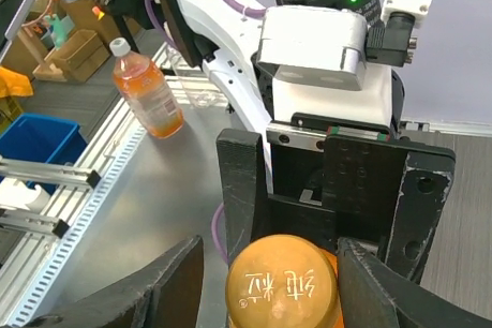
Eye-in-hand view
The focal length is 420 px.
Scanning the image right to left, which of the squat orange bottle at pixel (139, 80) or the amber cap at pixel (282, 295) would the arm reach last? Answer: the squat orange bottle
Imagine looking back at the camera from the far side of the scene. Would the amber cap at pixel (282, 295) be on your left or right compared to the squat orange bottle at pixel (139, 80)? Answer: left
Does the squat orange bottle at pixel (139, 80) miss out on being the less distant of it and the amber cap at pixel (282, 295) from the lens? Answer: yes
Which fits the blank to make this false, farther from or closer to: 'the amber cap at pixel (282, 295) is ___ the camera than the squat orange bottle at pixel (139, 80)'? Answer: farther from
